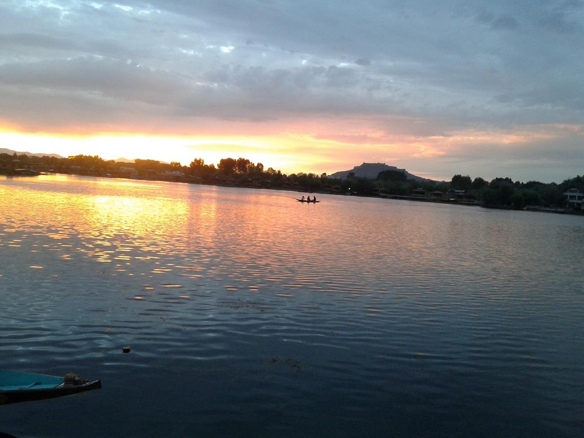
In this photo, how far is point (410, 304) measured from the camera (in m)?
15.4

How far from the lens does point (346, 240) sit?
32500mm

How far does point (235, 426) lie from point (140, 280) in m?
9.57

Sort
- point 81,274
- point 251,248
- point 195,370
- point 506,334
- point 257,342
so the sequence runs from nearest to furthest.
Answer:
1. point 195,370
2. point 257,342
3. point 506,334
4. point 81,274
5. point 251,248

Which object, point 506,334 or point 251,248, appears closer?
point 506,334

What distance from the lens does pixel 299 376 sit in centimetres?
922

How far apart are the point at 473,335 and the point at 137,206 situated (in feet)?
144

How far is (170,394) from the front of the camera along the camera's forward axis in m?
8.20

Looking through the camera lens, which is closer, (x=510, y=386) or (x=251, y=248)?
(x=510, y=386)

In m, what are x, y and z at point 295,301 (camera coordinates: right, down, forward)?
(0.10, 2.50, 14.73)

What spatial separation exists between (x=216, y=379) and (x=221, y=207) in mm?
52509

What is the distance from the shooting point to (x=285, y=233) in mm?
33969

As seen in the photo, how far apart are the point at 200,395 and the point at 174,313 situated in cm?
463

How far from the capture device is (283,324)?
12305 mm

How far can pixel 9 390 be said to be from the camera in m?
6.87

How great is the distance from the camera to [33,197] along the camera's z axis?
162 feet

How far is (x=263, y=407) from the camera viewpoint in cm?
805

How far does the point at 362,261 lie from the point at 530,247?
794 inches

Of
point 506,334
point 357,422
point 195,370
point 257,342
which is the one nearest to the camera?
point 357,422

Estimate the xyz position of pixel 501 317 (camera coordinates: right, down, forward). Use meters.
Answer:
(6.42, 3.01, 14.91)

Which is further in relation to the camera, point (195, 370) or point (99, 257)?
point (99, 257)

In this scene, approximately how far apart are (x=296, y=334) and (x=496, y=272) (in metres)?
15.5

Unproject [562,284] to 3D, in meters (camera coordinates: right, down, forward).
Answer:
(12.01, 2.92, 21.50)
